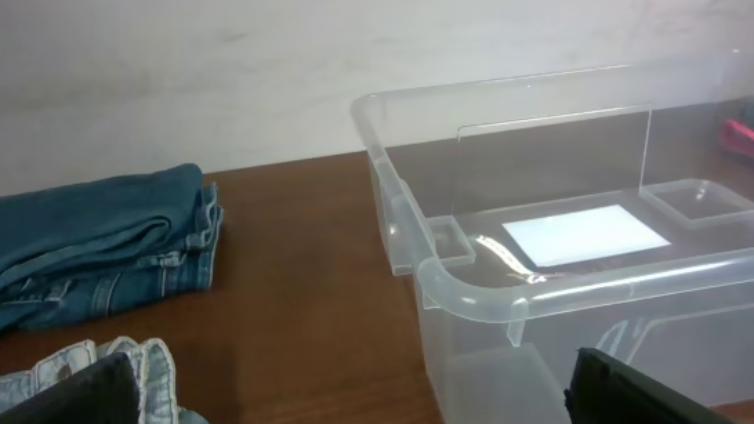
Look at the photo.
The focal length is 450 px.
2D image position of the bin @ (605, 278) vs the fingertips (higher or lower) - Higher.
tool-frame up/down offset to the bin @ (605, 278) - 0.023 m down.
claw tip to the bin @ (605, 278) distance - 0.119 m.
